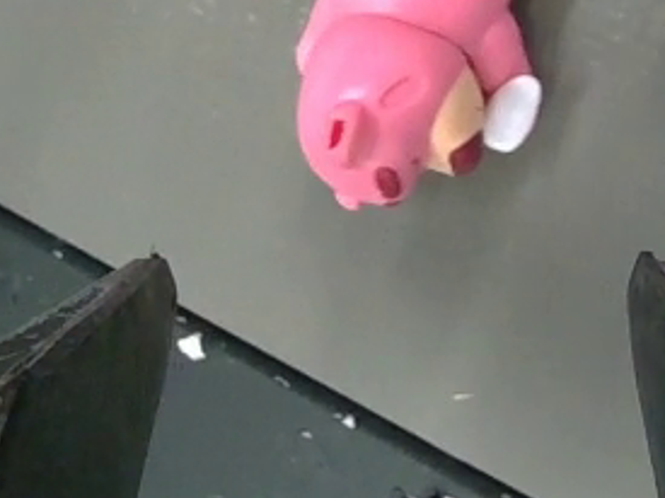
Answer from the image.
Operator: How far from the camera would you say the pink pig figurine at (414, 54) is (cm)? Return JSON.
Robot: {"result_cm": 14.9}
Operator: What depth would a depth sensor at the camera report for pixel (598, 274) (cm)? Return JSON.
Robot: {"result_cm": 17.6}
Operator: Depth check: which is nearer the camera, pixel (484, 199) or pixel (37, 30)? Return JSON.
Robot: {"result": "pixel (484, 199)"}
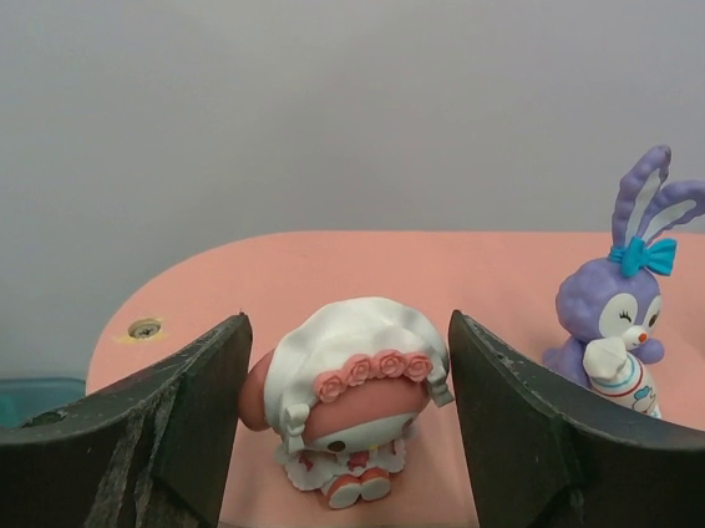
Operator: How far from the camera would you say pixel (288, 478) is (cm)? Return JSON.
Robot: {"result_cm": 15.0}
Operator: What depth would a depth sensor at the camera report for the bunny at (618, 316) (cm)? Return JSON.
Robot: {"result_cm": 15.2}
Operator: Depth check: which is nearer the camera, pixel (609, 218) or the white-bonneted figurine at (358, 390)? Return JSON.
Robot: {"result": "white-bonneted figurine at (358, 390)"}
